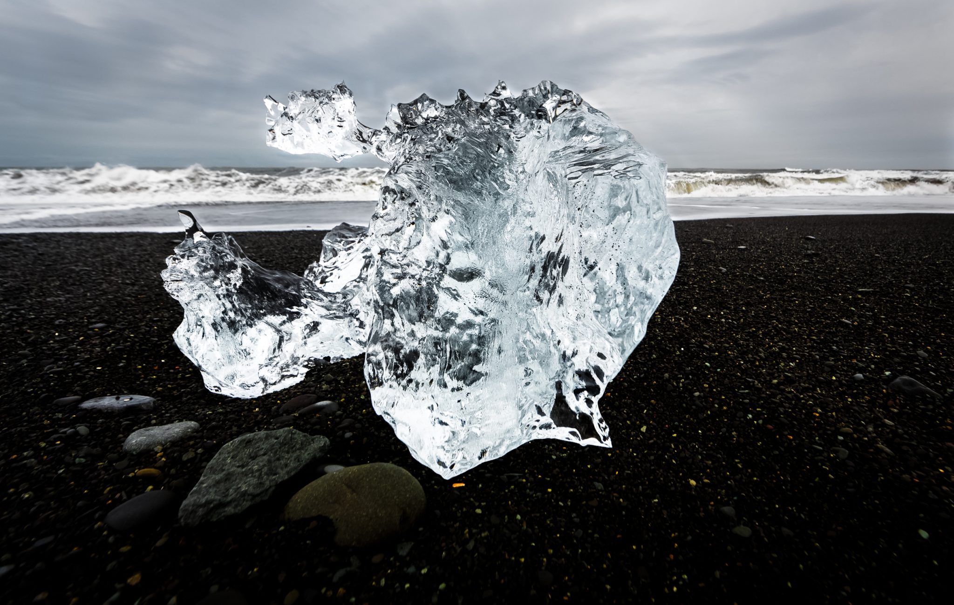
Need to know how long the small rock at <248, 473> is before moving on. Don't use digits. fifteen centimetres
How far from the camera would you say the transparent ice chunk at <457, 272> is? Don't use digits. fifty-eight centimetres
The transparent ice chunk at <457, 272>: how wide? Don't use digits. fifty-five centimetres
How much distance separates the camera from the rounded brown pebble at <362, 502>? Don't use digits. forty-nine centimetres
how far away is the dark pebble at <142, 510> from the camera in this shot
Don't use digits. forty-eight centimetres
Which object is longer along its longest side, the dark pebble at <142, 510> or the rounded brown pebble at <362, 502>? the rounded brown pebble
